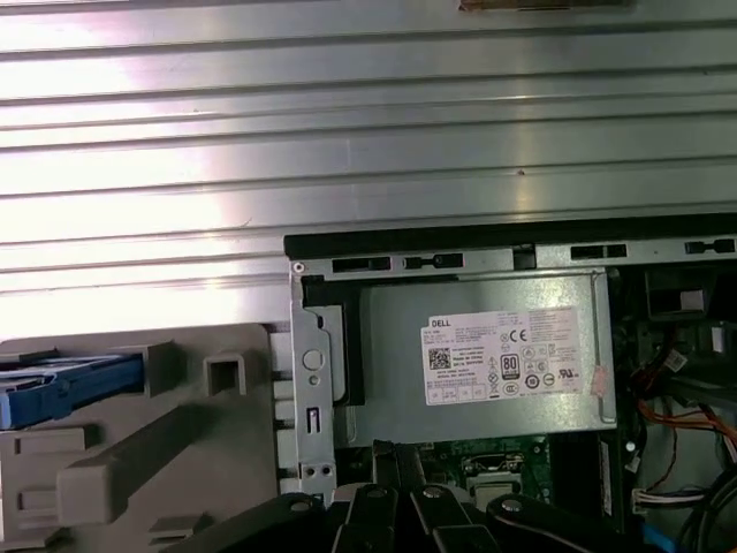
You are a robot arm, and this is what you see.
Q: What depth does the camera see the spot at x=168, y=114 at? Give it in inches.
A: 14.9in.
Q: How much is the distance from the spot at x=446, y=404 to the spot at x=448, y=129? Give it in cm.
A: 25.2cm.
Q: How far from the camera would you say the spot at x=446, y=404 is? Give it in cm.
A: 21.7cm.
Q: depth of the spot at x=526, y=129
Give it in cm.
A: 38.5cm.
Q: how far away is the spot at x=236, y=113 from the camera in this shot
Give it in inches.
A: 14.9in.
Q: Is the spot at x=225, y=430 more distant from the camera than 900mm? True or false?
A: False.
